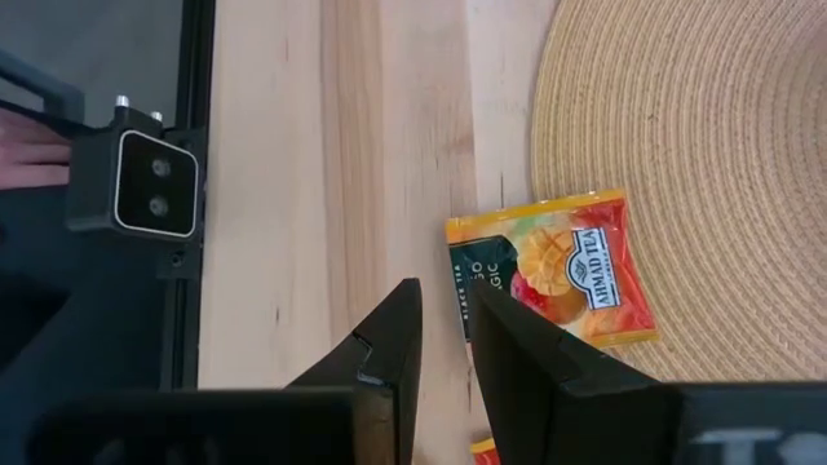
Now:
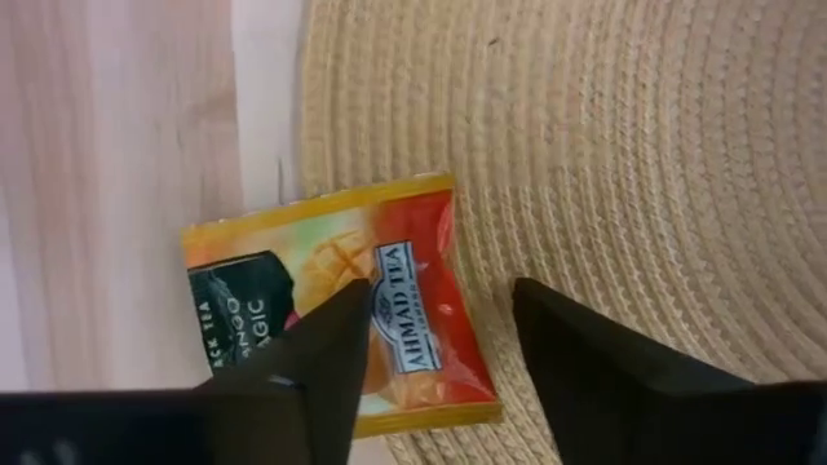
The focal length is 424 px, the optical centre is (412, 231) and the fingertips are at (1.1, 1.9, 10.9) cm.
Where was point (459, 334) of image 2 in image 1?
[632, 285]
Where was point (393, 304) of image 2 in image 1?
[588, 265]
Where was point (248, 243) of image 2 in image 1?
[488, 230]
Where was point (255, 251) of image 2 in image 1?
[492, 234]
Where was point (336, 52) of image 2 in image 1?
[554, 127]
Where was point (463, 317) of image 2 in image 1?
[635, 274]
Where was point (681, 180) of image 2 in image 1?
[781, 192]
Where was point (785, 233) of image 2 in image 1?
out of view
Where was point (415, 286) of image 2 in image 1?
[607, 253]
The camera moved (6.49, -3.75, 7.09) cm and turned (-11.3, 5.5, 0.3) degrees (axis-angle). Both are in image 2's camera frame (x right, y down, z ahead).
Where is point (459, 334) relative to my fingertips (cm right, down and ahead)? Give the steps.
Match in image 1: (632, 285)
Lens distortion: small
With the camera's turn undone = (632, 285) rotated by (11.3, -5.5, -0.3) degrees = (582, 199)
Disparity in y = 199 - 334 = -135 px
Pixels from centre = 199 - 231 = -32 px
Depth = (focal length * move down - pixels from centre * move ahead) / disparity = (424 * (-3.75) - (-32) * 7.09) / (-135) = (-1590 - (-226.88)) / (-135) = -1363.12 / (-135) = 10.1 cm
Right of the camera = (x - centre x) * depth / focal length = (459 - 412) * 10.1 / 424 = 1.1 cm
Down from the camera = (y - centre y) * depth / focal length = (334 - 231) * 10.1 / 424 = 2.5 cm
Offset = (right, down, depth) - fingertips = (1.1, 2.5, 10.1) - (1.1, 1.9, 10.9) = (0.0, 0.6, -0.8) cm
Between the fingers? yes
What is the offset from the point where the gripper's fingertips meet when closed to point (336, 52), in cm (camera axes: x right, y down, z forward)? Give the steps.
Match in image 1: (554, 127)
Lens distortion: small
With the camera's turn undone = (554, 127) rotated by (11.3, -5.5, -0.3) degrees = (517, 36)
Disparity in x = 517 - 336 = 181 px
Pixels from centre = 517 - 412 = 105 px
Depth = (focal length * move right - pixels from centre * move ahead) / disparity = (424 * 6.49 - 105 * 7.09) / 181 = (2751.76 - 744.45) / 181 = 2007.31 / 181 = 11.1 cm
Right of the camera = (x - centre x) * depth / focal length = (336 - 412) * 11.1 / 424 = -2.0 cm
Down from the camera = (y - centre y) * depth / focal length = (52 - 231) * 11.1 / 424 = -4.7 cm
Offset = (right, down, depth) - fingertips = (-2.0, -4.7, 11.1) - (1.1, 1.9, 10.9) = (-3.1, -6.6, 0.2) cm
Between the fingers? no
